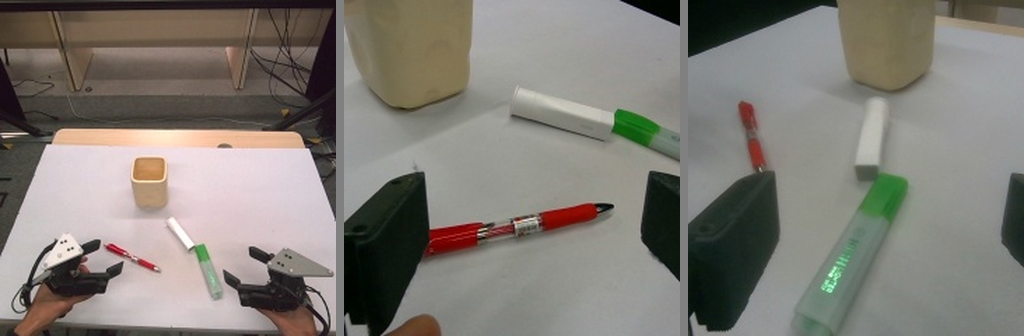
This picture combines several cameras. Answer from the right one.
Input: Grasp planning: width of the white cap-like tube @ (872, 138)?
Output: 2.1 centimeters
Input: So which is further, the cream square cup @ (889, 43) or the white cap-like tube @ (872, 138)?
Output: The cream square cup is the more distant one.
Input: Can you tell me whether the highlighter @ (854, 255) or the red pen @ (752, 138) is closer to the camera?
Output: Should be the highlighter.
